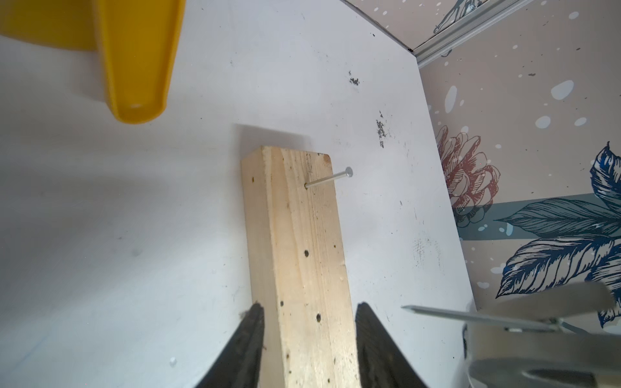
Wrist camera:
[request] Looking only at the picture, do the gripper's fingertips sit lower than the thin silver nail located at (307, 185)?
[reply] yes
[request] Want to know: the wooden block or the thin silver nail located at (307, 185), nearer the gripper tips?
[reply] the wooden block
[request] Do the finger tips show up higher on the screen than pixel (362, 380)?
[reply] yes
